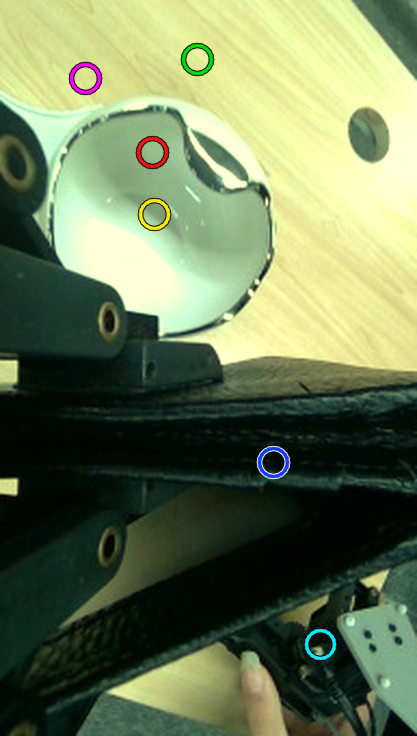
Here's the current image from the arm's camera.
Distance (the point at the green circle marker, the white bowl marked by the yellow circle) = 136 mm
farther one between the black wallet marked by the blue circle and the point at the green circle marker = the point at the green circle marker
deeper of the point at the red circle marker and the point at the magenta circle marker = the point at the magenta circle marker
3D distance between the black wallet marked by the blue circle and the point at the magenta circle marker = 342 mm
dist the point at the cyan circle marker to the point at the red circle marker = 325 mm
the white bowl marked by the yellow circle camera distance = 325 mm
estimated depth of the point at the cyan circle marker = 305 mm
